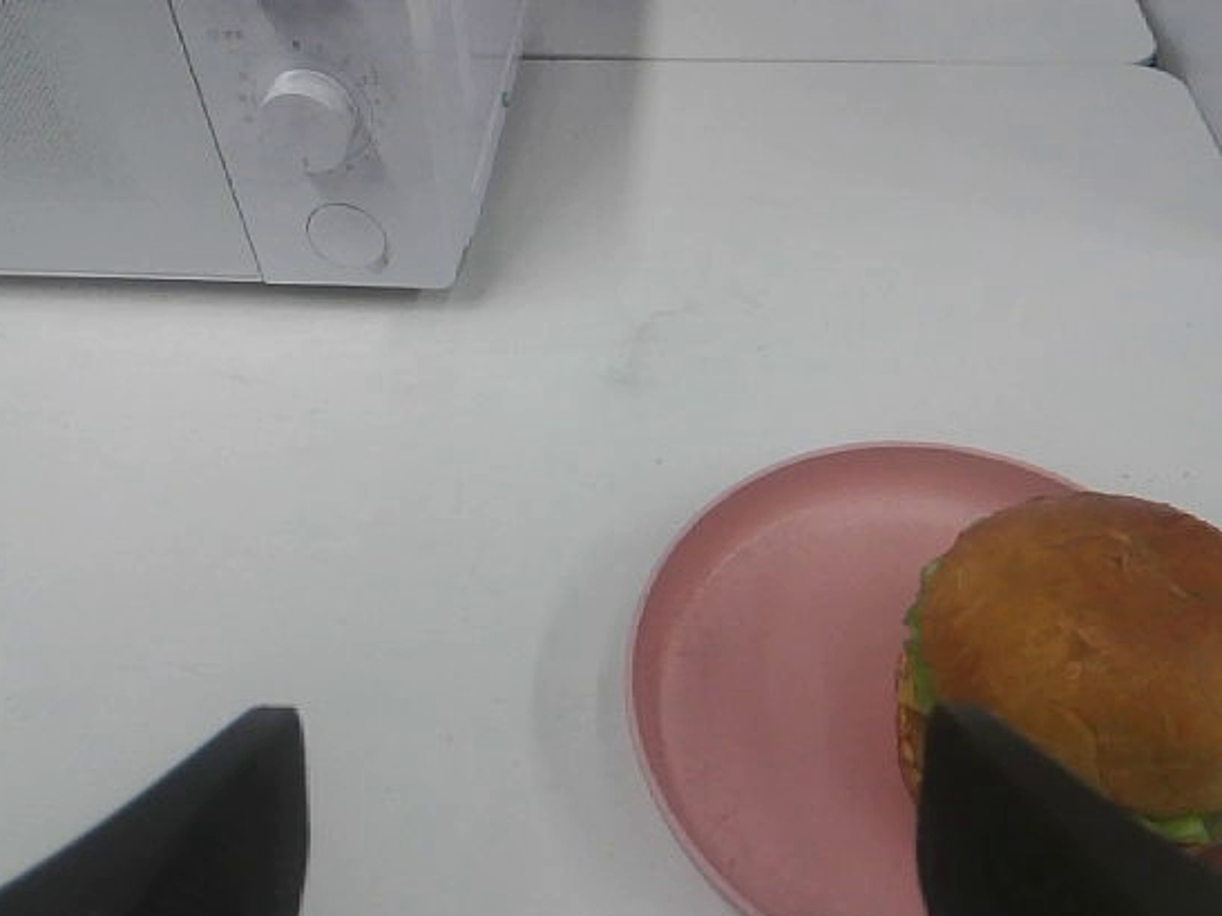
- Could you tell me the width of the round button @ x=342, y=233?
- 3.5 centimeters
